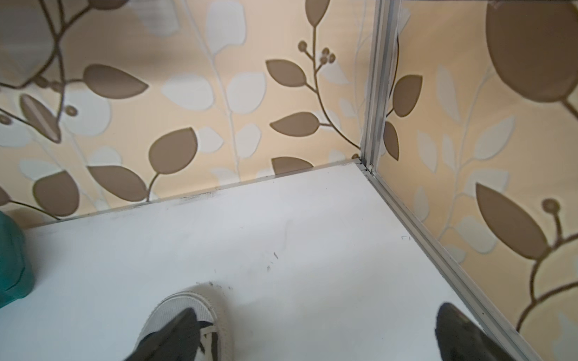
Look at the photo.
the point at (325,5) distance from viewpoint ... 0.45m
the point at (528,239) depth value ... 0.24m
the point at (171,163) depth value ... 0.52m
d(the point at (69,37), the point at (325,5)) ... 0.41m
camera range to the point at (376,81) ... 0.50m
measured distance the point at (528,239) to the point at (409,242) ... 0.15m
